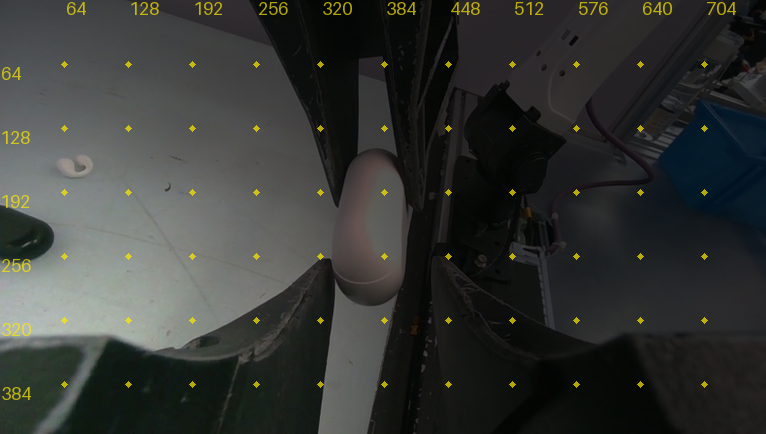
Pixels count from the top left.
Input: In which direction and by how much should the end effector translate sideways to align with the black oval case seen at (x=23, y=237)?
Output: 28.0 centimeters to the left.
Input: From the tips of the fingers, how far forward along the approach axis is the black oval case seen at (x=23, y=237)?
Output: 9.9 centimeters ahead.
